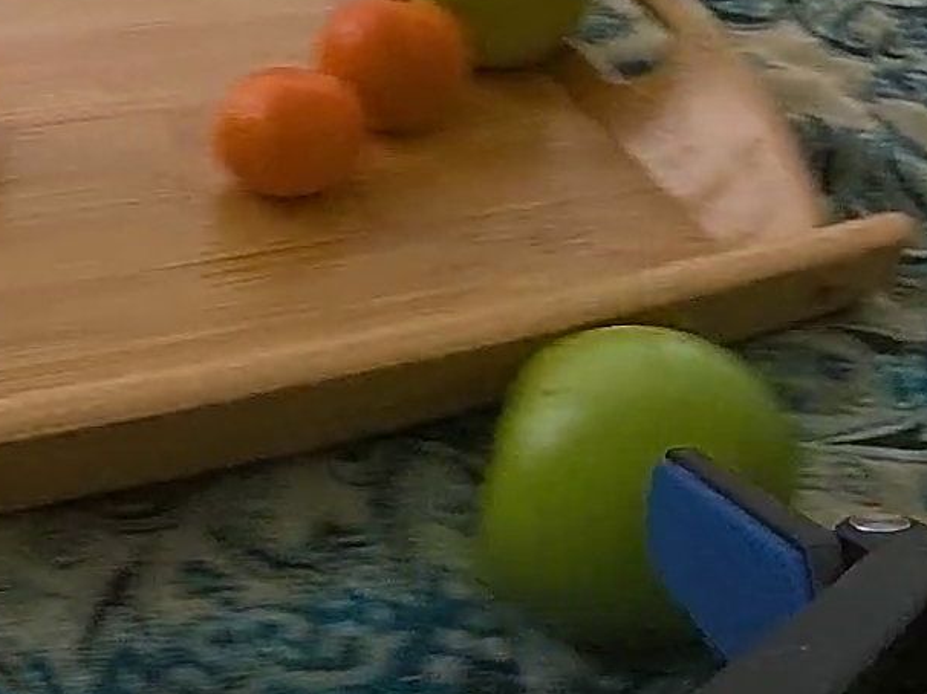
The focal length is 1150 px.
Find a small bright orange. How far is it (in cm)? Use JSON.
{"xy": [292, 126], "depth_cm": 26.5}
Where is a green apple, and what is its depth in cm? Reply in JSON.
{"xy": [598, 408], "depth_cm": 17.7}
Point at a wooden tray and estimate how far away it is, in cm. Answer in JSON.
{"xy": [63, 304], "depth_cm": 24.2}
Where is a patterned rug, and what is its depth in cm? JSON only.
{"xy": [292, 616], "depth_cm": 19.0}
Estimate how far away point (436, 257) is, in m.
0.27
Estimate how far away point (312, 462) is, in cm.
22.1
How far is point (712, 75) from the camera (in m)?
0.30
